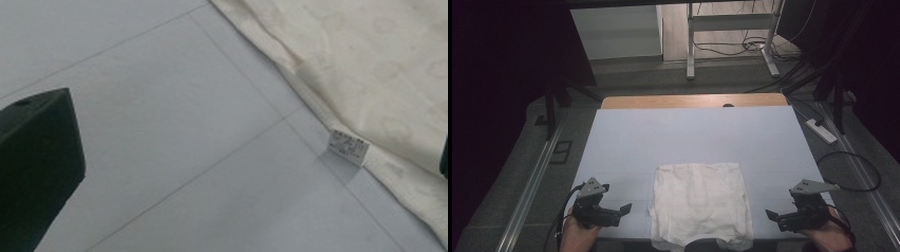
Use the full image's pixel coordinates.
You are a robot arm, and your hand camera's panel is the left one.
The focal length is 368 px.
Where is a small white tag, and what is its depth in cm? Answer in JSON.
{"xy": [347, 146], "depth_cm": 18.6}
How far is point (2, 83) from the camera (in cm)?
19.1
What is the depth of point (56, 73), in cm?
19.8
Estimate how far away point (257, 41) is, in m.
0.223
